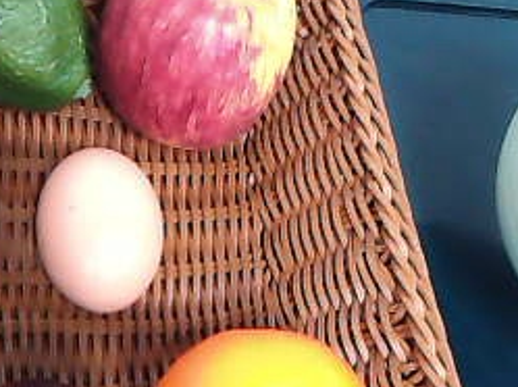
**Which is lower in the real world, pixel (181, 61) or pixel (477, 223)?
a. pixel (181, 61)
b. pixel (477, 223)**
b.

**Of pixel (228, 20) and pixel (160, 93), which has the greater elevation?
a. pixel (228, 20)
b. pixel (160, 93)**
a.

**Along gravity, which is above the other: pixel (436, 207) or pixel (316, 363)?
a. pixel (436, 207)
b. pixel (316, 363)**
b.

